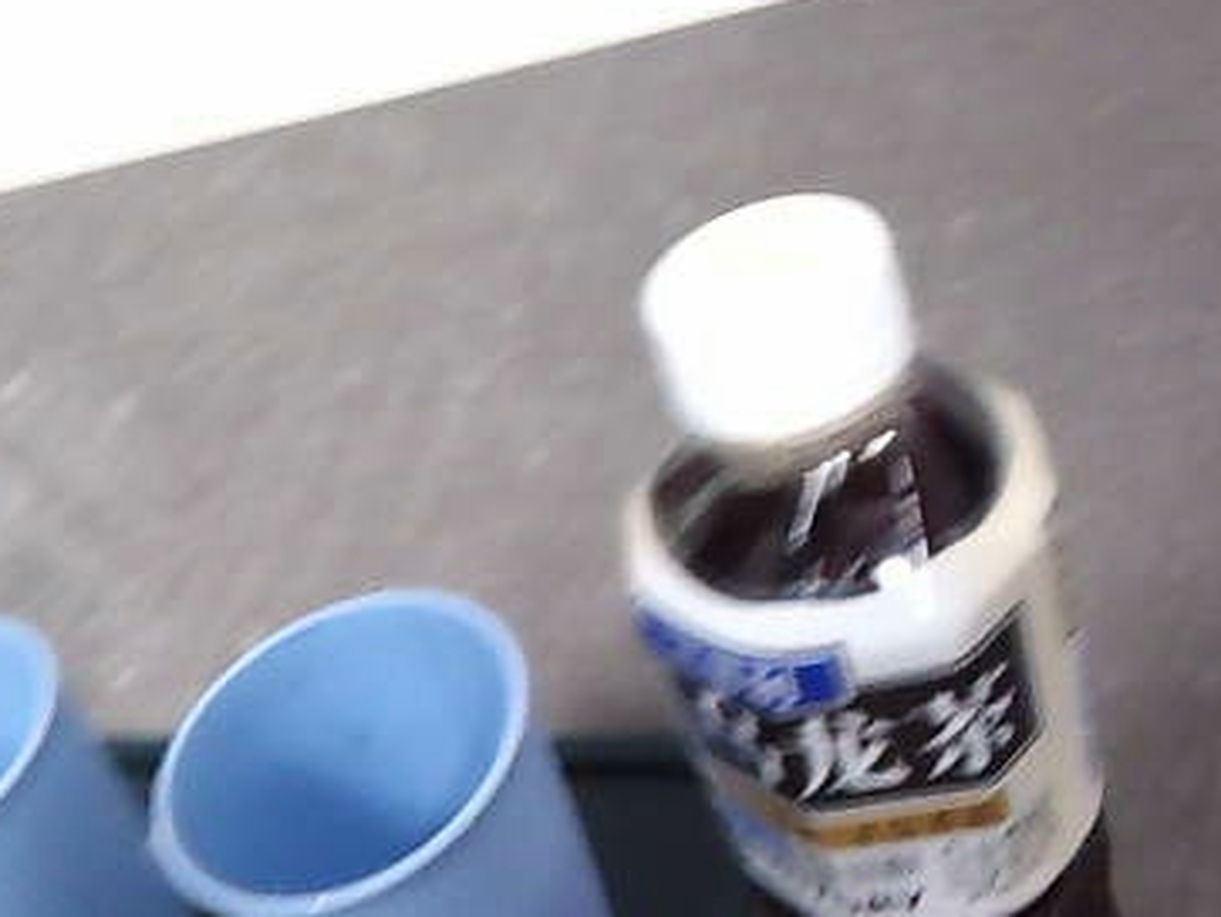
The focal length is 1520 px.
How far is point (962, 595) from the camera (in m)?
0.197
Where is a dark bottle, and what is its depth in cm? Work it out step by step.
Location: (841, 561)
Endpoints: (684, 698), (1073, 634)
Apparent size = sqrt((1073 - 684)^2 + (698 - 634)^2) = 394 px
Real size ≈ 5.4 cm
Depth = focal length * real size / apparent size = 1520 * 5.4 / 394 = 20.8 cm
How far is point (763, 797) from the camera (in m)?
0.233
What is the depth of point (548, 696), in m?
0.451
